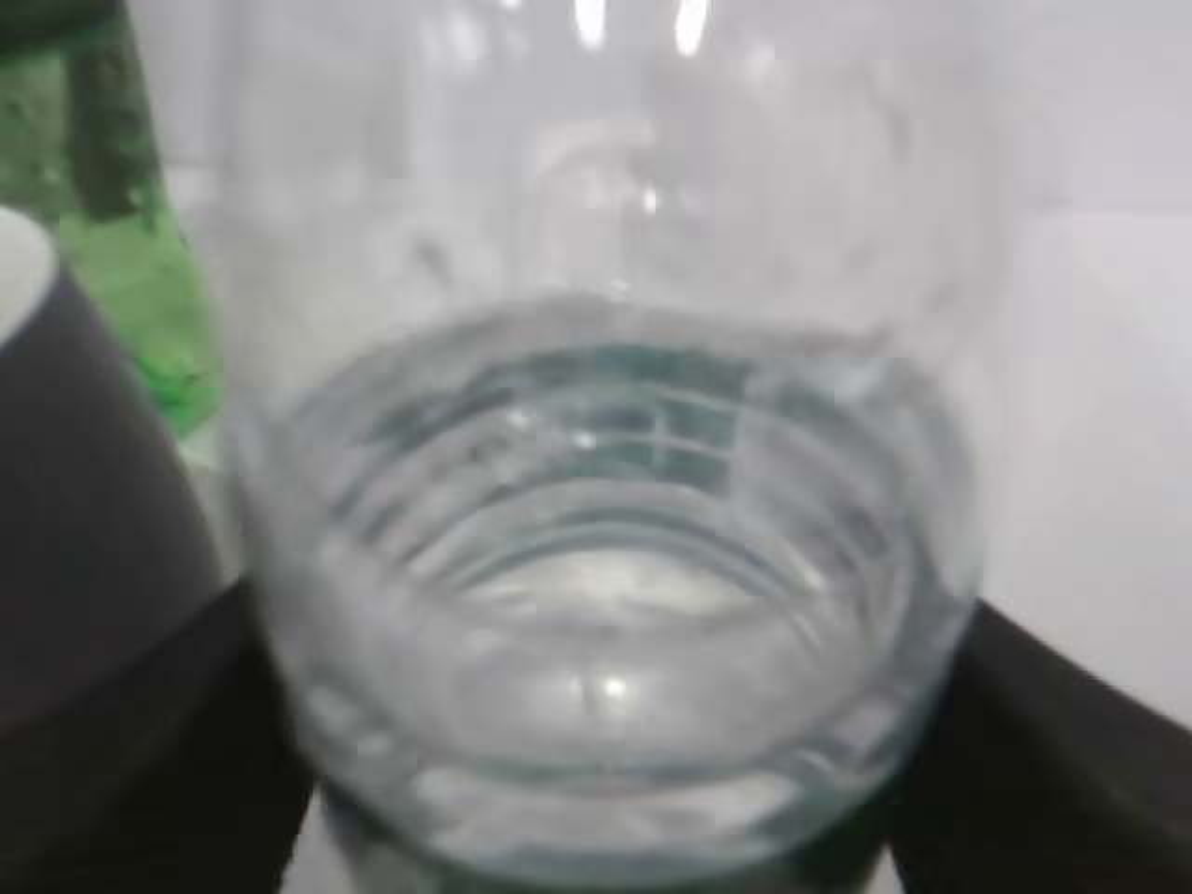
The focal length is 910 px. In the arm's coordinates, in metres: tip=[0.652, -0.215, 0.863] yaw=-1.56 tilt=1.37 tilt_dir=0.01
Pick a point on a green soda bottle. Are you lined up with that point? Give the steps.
Green soda bottle: at (81, 168)
Spot straight below the gripper: (595, 761)
Gap right in the image ≈ -0.100 m
Gap up in the image ≈ 0.099 m
Image right, in the arm's axes = (cos(yaw), sin(yaw)) = (cos(-1.56), sin(-1.56)) = (0.011, -1.000)
Image up, in the arm's axes = (-sin(yaw), cos(yaw)) = (1.000, 0.011)
Move = gap right * image right + gap up * image up = -0.100 * (0.011, -1.000) + 0.099 * (1.000, 0.011) = (0.098, 0.101) m
Target = tip + move = (0.652, -0.215) + (0.098, 0.101) = (0.750, -0.114) m
Length of the move = sqrt(0.098^2 + 0.101^2) = 0.141 m
Lined up (within 0.02 m)? 0.141 >= 0.02, so no
